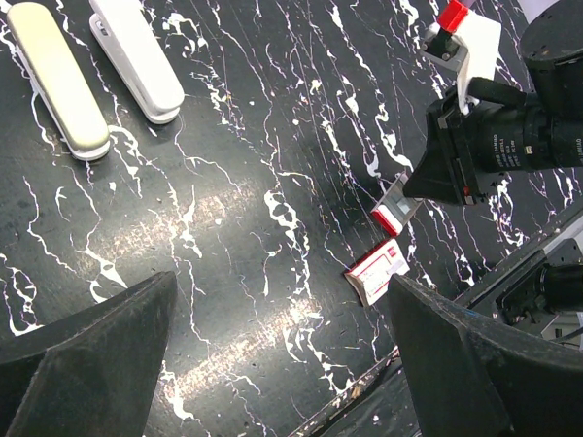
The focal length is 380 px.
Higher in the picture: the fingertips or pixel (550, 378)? the fingertips
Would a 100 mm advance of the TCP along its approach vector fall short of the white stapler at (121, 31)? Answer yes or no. yes
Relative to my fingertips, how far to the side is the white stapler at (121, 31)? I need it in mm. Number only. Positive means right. -124
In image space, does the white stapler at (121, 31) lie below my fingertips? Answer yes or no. no
